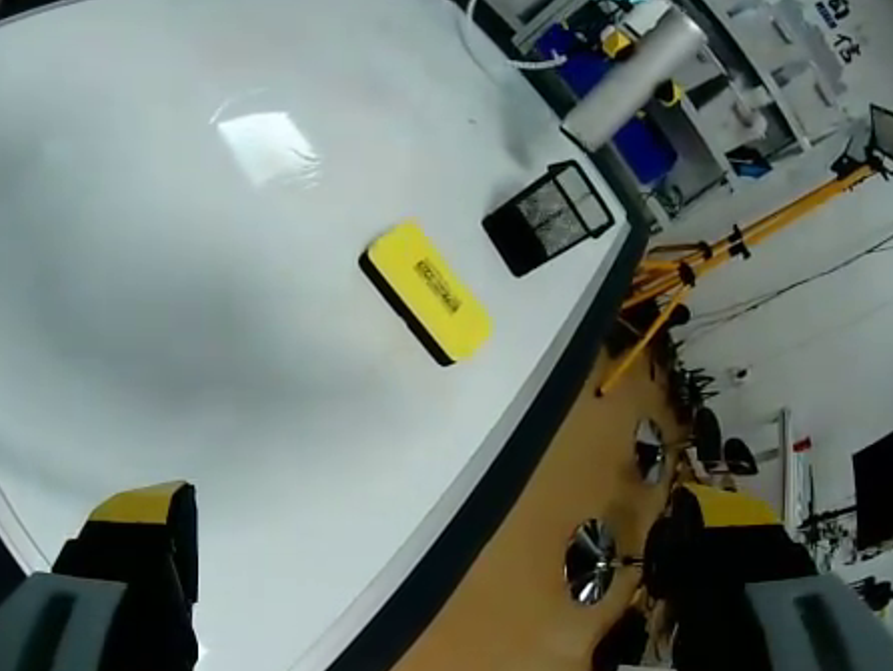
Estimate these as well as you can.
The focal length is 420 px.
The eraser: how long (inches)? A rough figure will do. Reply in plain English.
The object referred to as the eraser is roughly 4 inches long.
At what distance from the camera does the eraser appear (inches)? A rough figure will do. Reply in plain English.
The camera is separated from the eraser by 12 inches.
